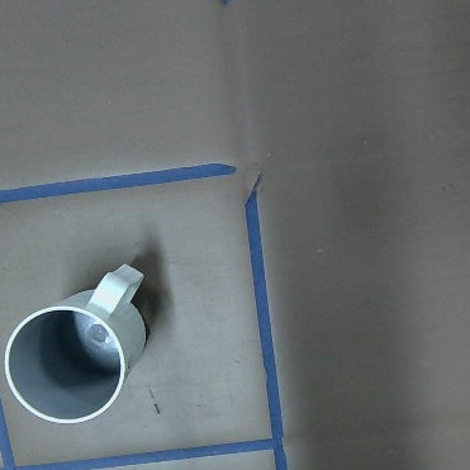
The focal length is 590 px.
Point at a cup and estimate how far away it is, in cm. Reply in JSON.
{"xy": [70, 357], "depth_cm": 48.5}
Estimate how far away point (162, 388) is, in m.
0.50
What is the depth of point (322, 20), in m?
0.44
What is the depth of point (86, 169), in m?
0.46
